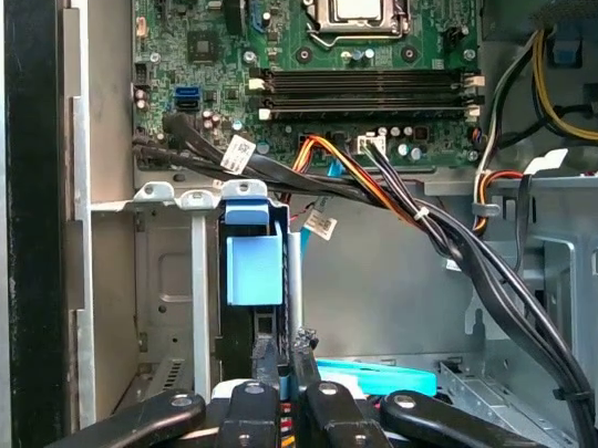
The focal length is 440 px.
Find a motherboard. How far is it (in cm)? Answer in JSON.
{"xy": [286, 28], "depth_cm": 31.0}
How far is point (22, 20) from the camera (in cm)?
15.0
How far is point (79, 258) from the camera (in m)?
0.15
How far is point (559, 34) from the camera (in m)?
0.31
